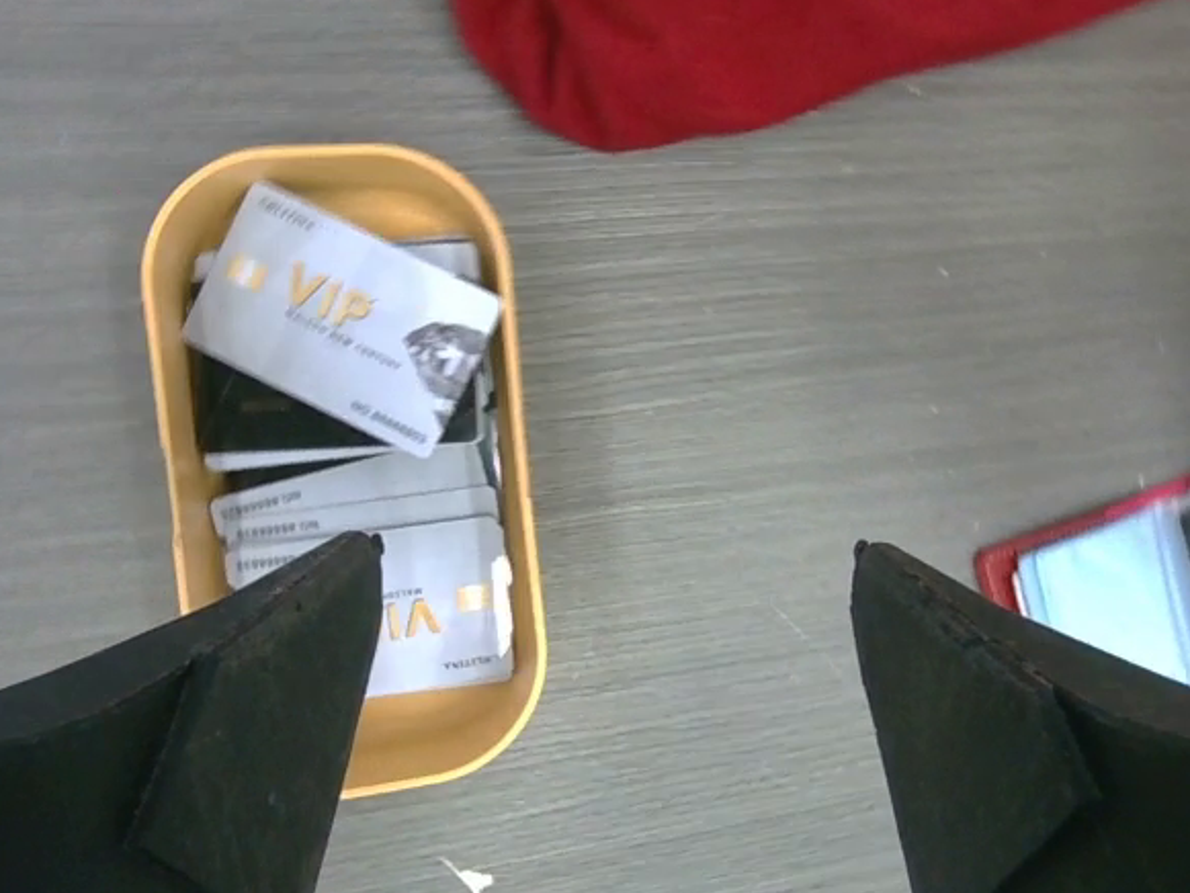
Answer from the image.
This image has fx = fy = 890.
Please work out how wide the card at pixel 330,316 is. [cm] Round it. 5
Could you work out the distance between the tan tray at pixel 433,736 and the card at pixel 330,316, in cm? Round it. 14
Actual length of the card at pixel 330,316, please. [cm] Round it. 9
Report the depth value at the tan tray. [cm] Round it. 28
